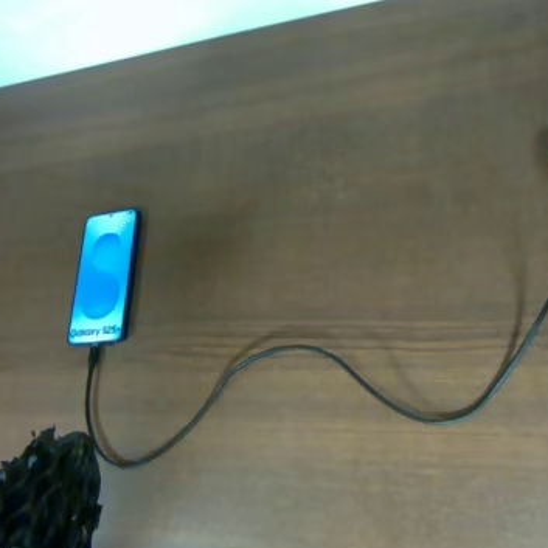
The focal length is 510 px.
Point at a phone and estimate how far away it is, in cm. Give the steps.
Location: (104, 281)
Edges: (96, 343), (112, 213)
Span in the image = sqrt((112 - 96)^2 + (343 - 213)^2) = 131 px
Real span: about 15.6 cm
Distance = focal length * real span / span in the image = 510 * 15.6 / 131 = 60.7 cm
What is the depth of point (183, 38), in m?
0.66
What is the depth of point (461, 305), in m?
0.46
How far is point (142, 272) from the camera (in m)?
0.57
